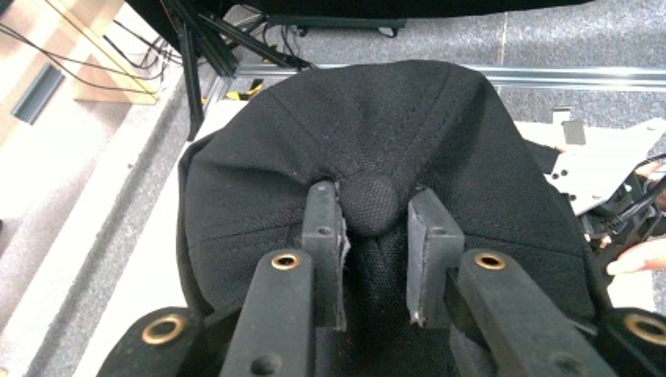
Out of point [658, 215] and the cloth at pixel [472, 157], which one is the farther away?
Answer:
point [658, 215]
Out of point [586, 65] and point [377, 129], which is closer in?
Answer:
point [377, 129]
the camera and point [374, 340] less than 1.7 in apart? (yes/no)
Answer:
no
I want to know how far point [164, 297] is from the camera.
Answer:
17.9 in
